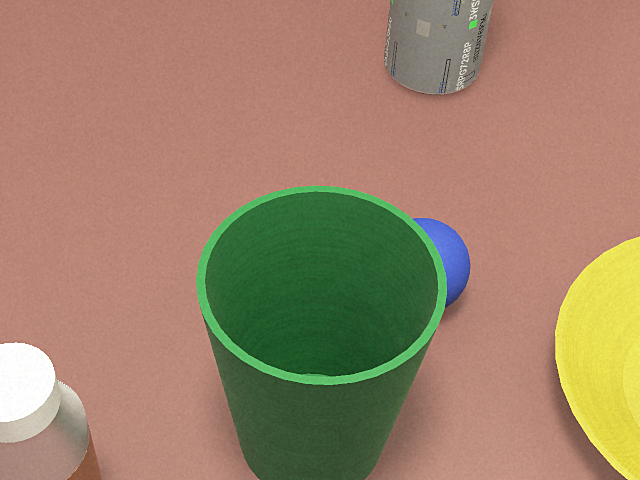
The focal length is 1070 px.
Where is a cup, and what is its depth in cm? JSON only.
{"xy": [321, 318], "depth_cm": 43.6}
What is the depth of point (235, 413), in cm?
39.4
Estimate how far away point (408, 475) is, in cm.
43.5
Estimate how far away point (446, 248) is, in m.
0.46
